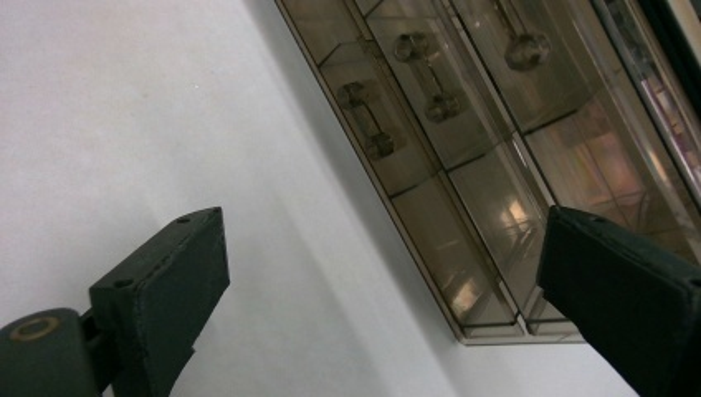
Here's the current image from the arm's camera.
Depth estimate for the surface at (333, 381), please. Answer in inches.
The surface at (333, 381) sits about 5.1 inches away.

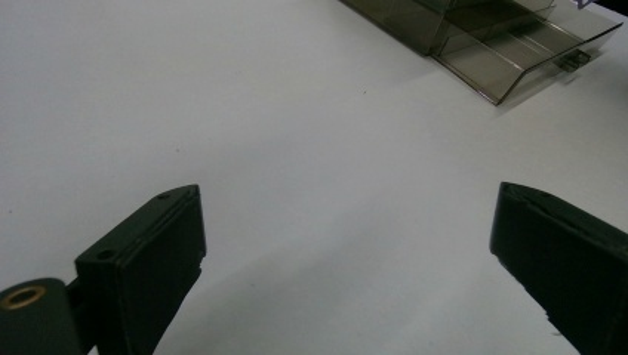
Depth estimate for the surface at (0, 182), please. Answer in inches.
The surface at (0, 182) sits about 5.5 inches away.

